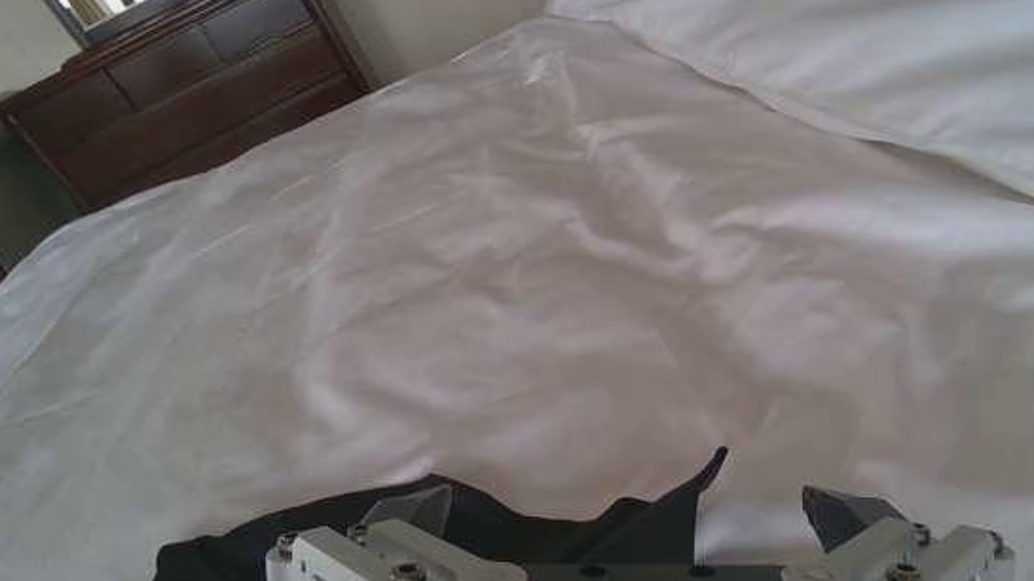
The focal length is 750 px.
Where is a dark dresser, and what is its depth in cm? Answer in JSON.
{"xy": [241, 63], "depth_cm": 260.1}
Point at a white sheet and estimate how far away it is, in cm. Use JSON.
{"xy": [553, 268], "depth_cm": 56.0}
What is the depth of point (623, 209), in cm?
59.9
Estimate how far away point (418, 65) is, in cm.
315.3
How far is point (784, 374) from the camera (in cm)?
37.9
